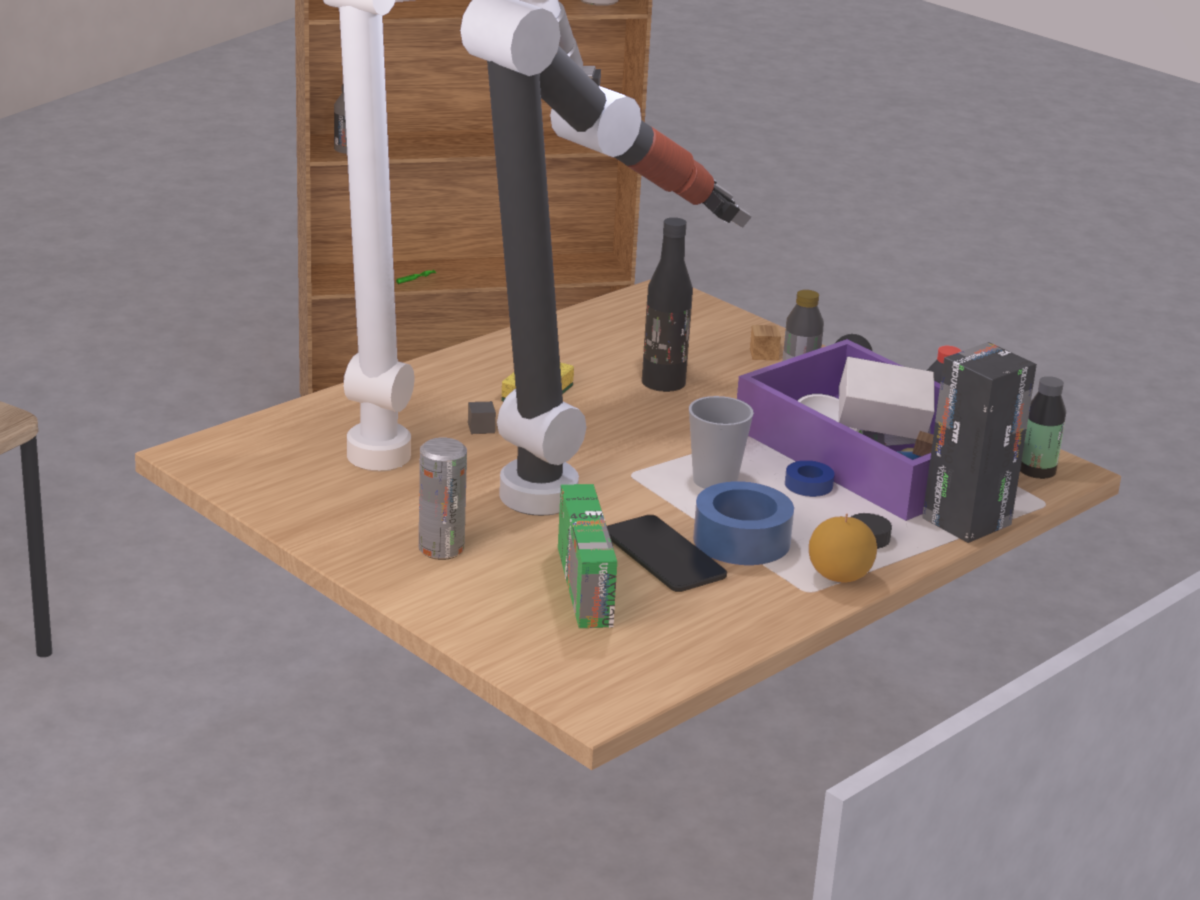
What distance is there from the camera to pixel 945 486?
2606 mm

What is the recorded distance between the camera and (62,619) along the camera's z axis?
3.966 m

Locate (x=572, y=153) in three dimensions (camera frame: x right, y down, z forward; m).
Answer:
(-0.057, -0.614, 4.552)

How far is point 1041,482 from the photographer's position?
9.033 feet

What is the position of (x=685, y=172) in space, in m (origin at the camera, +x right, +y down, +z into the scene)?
(0.102, -0.332, 2.627)

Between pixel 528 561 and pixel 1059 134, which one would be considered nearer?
pixel 528 561

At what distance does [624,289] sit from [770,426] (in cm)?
52.1

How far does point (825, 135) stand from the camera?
6554 mm

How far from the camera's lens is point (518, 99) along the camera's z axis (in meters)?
2.345

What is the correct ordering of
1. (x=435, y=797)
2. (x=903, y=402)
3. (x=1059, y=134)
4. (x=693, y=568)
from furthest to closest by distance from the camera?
(x=1059, y=134), (x=435, y=797), (x=903, y=402), (x=693, y=568)

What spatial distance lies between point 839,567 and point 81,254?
342.8 cm

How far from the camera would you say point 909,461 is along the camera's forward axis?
261.9cm

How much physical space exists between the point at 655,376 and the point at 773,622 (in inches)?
23.13

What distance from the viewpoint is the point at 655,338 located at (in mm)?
2899

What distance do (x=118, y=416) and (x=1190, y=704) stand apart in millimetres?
2861

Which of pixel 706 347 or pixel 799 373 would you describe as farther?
pixel 706 347

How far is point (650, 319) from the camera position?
113.95 inches
